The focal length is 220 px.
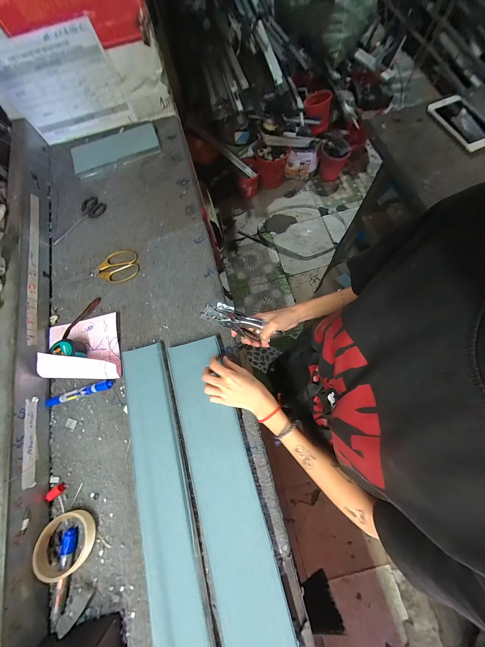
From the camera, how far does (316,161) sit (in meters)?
1.534

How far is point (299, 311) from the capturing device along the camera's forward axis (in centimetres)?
42.9

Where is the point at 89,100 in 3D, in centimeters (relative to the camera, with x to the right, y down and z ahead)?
(-44.6, -65.0, 64.3)

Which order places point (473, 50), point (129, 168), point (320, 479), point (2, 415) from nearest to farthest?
1. point (320, 479)
2. point (2, 415)
3. point (129, 168)
4. point (473, 50)

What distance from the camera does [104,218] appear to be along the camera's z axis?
0.607 meters

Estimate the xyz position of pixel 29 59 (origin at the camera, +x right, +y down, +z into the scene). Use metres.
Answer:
(-0.529, -0.655, 0.546)

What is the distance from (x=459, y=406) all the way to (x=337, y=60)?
6.875 feet

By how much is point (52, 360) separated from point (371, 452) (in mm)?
566

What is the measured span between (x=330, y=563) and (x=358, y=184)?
2.248 meters

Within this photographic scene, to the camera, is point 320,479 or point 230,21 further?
point 230,21

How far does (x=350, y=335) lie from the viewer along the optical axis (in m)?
0.255

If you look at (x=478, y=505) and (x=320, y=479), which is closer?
(x=478, y=505)

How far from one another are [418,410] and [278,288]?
4.404ft

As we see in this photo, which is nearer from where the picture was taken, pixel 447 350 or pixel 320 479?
pixel 447 350

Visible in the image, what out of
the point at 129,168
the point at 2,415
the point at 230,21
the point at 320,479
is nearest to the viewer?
the point at 320,479

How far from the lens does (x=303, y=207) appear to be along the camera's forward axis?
158.6cm

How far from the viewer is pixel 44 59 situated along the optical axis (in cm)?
55.3

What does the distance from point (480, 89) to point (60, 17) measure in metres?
0.985

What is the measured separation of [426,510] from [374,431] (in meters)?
0.061

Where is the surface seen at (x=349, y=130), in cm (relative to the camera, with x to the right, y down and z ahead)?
(71.4, -128.3, 146.6)

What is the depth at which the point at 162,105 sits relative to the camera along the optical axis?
0.686 metres

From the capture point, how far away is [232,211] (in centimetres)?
169.2

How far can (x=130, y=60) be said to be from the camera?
1.931ft
